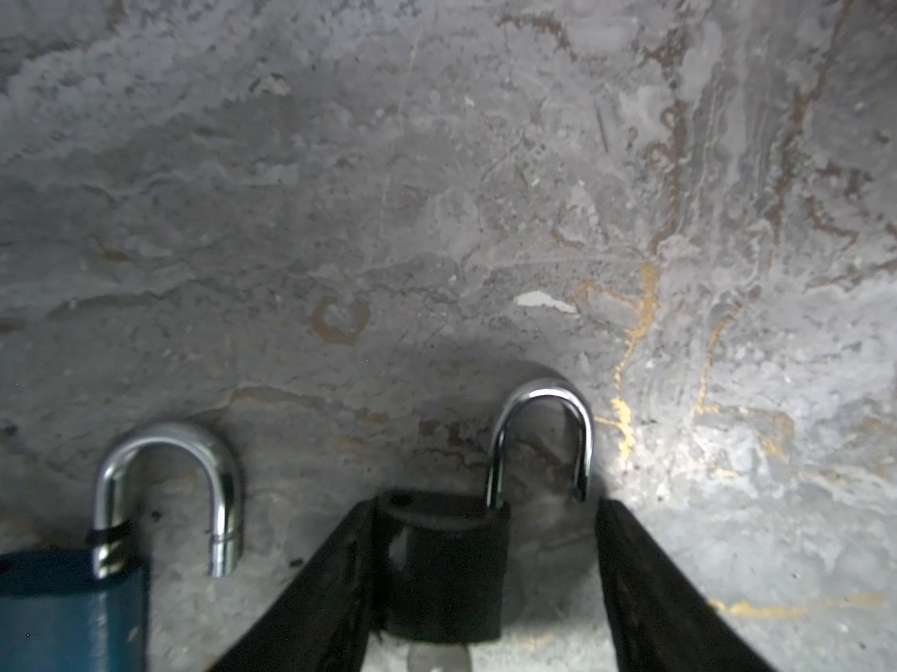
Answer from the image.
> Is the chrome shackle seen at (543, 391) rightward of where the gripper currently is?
Yes
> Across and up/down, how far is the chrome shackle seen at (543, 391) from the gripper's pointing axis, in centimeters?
1.4 right / 3.0 up
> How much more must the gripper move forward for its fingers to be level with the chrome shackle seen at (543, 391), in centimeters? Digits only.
1.4
